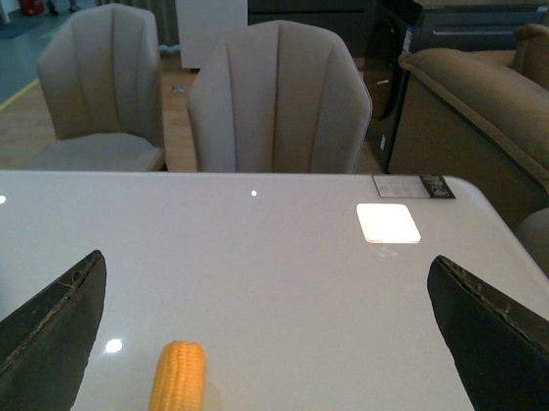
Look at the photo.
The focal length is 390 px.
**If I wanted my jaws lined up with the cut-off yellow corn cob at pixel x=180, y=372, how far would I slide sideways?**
5.9 cm to the left

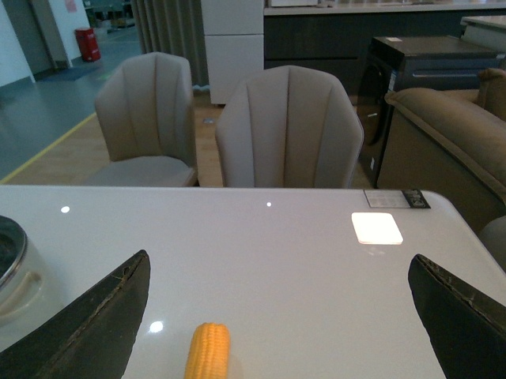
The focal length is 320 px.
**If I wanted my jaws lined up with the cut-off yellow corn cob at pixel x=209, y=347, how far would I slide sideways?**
5.9 cm to the left

